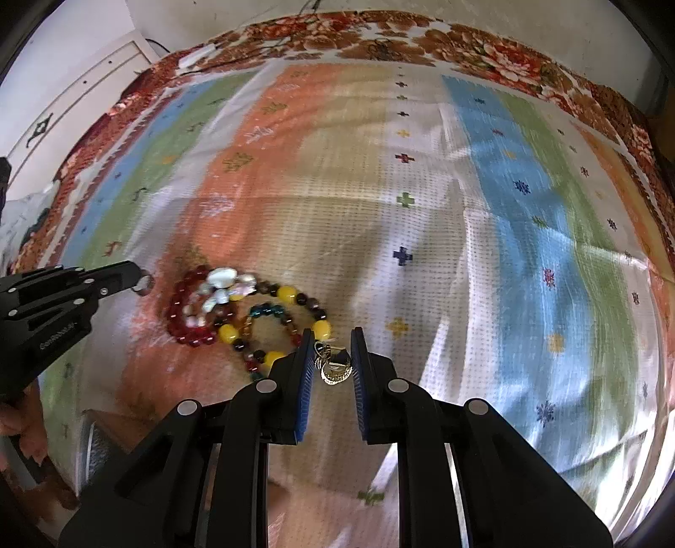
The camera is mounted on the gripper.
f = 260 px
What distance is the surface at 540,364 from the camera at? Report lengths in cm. 14.6 cm
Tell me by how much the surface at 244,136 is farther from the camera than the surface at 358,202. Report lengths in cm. 7.5 cm
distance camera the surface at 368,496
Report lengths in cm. 11.5 cm
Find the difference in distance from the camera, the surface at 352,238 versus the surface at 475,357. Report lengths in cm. 5.0 cm
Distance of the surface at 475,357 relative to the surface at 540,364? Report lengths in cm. 6.3 cm
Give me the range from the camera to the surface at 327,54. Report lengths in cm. 43.8 cm
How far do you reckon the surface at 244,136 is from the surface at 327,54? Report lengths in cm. 37.3 cm
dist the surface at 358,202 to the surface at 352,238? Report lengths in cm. 3.8 cm
